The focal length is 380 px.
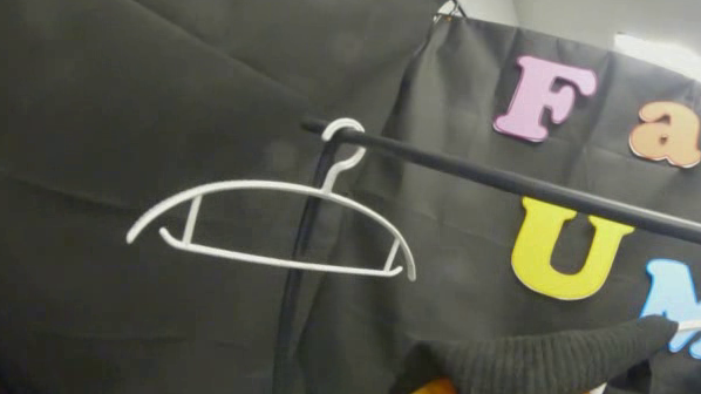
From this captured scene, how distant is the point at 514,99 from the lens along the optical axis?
3.516 ft

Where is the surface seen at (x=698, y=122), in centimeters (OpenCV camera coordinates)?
(101.5, -24.8, 73.6)

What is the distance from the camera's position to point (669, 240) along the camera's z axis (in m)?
0.723

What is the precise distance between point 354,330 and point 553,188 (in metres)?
0.846

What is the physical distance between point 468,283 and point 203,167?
0.753m

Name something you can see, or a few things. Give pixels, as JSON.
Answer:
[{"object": "bare white hanger", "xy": [274, 219]}]

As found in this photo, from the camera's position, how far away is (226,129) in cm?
86.9

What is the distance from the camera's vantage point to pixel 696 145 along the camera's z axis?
731mm

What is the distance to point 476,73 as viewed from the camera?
3.771ft

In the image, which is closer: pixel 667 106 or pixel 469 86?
pixel 667 106

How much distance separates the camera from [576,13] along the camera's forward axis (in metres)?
2.234

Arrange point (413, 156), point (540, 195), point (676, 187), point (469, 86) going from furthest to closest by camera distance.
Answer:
point (469, 86) → point (676, 187) → point (413, 156) → point (540, 195)

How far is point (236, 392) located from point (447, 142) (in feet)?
3.731

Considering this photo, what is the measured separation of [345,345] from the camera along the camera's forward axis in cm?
99.7

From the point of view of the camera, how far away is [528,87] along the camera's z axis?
3.472ft

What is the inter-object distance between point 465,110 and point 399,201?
39.9cm

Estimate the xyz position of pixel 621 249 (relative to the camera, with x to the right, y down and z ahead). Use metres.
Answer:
(0.702, 0.179, 0.795)

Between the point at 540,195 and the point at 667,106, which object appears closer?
the point at 540,195
